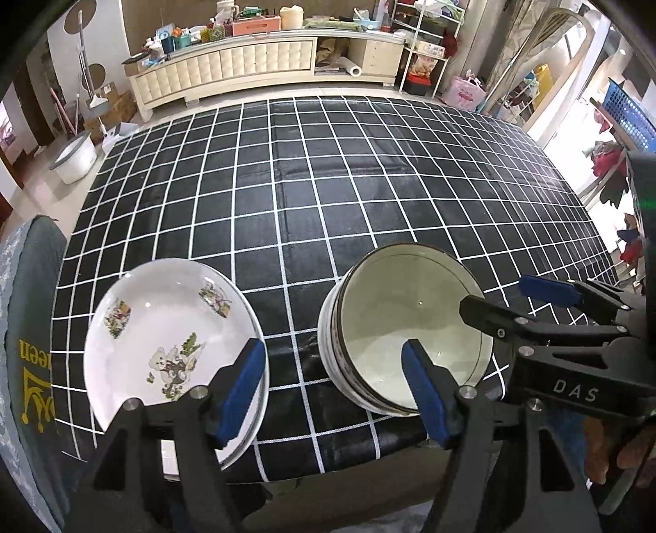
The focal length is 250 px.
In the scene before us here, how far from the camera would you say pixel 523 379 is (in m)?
0.071

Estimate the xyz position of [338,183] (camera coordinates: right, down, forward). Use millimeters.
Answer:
(9, -115, 301)

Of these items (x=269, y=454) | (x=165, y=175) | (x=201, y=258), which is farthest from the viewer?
(x=165, y=175)

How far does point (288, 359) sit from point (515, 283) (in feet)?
0.961

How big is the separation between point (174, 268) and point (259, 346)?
0.134 m

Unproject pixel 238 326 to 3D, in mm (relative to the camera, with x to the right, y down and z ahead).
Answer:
(-71, 39, 179)

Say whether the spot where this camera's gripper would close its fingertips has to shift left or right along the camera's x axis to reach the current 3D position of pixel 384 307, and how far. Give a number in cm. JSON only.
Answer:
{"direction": "right", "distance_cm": 3.7}

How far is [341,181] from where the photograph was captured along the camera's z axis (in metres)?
0.303

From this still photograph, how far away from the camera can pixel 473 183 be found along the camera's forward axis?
341 millimetres

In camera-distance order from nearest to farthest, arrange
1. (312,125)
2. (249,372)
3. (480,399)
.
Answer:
(480,399)
(249,372)
(312,125)

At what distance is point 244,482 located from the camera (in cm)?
15.1

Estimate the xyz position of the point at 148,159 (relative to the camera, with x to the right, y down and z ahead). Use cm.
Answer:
(-30.4, -19.3, 30.2)

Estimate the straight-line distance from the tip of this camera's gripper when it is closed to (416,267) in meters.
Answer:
0.078

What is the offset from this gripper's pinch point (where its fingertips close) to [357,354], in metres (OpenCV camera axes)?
(0.017, 0.017, 0.028)

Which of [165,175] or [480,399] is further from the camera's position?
[165,175]

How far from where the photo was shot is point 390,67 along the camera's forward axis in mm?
1231

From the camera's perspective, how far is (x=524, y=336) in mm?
85

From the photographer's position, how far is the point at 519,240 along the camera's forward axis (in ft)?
0.988

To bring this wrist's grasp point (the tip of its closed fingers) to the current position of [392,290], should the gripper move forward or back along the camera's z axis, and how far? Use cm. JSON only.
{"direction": "forward", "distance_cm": 3.8}

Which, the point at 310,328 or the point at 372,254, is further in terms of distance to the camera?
the point at 310,328

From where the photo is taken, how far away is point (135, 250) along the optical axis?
0.233 metres

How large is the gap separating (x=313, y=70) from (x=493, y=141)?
51.39 inches

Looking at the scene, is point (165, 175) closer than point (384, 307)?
No

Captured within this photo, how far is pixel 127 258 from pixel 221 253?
131 mm

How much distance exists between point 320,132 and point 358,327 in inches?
12.68

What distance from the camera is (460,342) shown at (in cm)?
15.2
